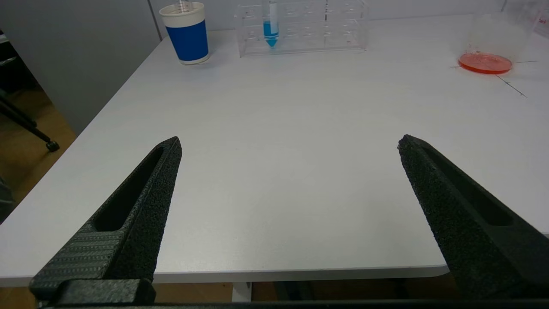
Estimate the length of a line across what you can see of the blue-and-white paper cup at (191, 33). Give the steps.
Real size ~ 6.4 cm
Endpoints: (169, 36), (206, 31)
Apparent size = sqrt((206 - 169)**2 + (36 - 31)**2) = 37 px
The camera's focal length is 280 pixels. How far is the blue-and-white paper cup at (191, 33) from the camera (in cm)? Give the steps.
Depth = focal length * real size / apparent size = 280 * 6.4 / 37 = 48.4 cm
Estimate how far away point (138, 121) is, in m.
0.39
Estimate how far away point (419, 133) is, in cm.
32.0
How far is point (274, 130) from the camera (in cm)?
34.6
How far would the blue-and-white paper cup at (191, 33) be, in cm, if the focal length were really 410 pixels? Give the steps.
Depth = focal length * real size / apparent size = 410 * 6.4 / 37 = 70.9 cm
